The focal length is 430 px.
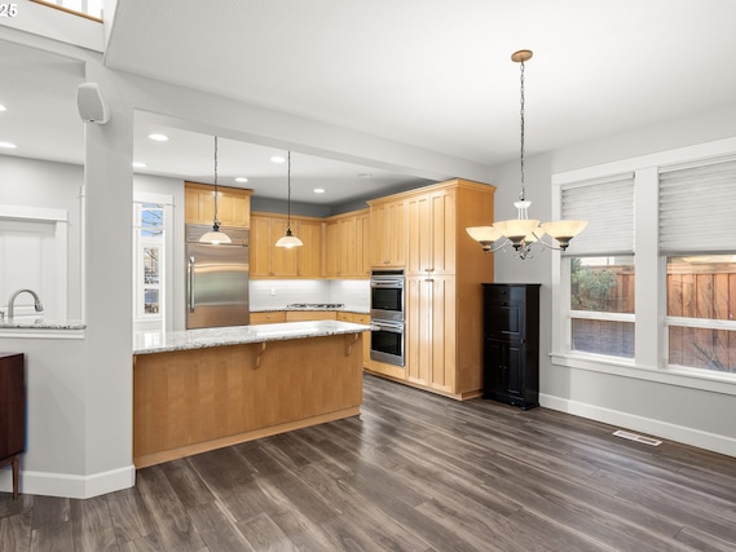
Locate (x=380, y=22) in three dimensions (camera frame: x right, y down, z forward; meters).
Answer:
(0.07, -1.34, 2.26)

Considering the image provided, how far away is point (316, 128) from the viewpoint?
3667mm

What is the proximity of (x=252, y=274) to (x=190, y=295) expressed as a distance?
1212 millimetres

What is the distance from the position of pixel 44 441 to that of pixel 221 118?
2.46 meters

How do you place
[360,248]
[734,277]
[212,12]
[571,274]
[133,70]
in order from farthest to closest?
[360,248], [571,274], [734,277], [133,70], [212,12]

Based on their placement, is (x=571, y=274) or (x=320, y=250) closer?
(x=571, y=274)

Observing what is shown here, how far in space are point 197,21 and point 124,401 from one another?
233cm

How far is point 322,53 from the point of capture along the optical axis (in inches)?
102

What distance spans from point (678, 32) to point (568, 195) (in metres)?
2.23

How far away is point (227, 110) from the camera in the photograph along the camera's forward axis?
323 centimetres

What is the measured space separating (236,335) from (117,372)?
0.93 meters

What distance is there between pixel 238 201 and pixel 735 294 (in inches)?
229

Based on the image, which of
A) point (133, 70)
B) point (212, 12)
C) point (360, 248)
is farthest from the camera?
point (360, 248)

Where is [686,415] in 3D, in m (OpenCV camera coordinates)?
(2.68, 1.18, 3.58)

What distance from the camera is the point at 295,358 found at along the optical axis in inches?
153

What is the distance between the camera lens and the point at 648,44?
2.45m

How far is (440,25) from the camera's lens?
2287mm

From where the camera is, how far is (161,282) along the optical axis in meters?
5.75

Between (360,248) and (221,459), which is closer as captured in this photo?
(221,459)

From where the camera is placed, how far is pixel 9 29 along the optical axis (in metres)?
2.42

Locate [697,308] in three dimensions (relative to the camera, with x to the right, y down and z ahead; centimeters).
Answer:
(283, 28, 364)

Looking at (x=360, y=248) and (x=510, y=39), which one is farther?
(x=360, y=248)

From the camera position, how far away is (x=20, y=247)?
486 cm
